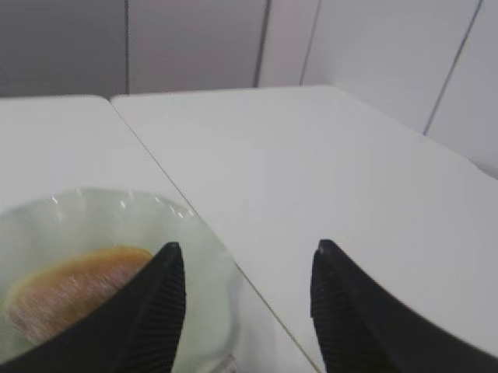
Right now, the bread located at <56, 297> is 0.215 m from the gripper tips.
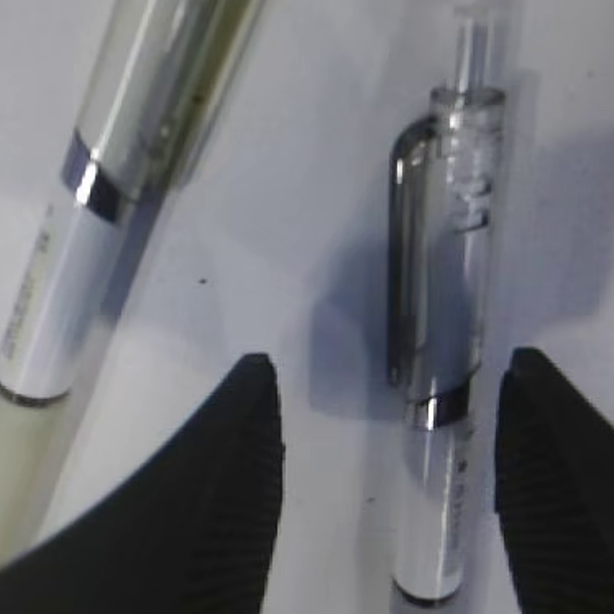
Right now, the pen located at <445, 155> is 0.035 m from the gripper tips.
